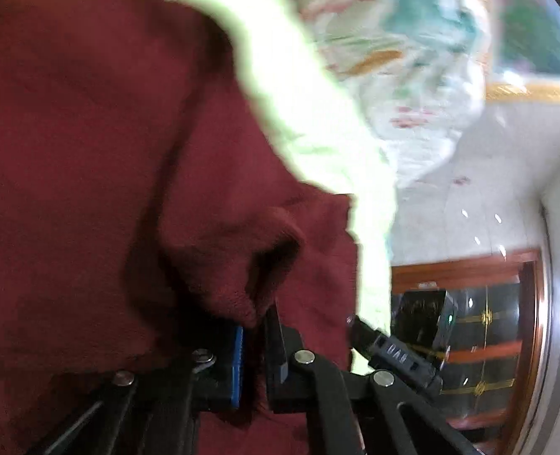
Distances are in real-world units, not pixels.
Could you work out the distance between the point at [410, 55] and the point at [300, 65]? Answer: 28.7 cm
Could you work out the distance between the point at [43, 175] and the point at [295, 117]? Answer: 27.5 cm
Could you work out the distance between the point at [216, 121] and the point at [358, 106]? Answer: 50.2 cm
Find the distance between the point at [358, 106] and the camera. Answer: 53.5 cm
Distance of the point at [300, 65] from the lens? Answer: 30.9 cm
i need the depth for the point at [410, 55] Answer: 39.4 cm
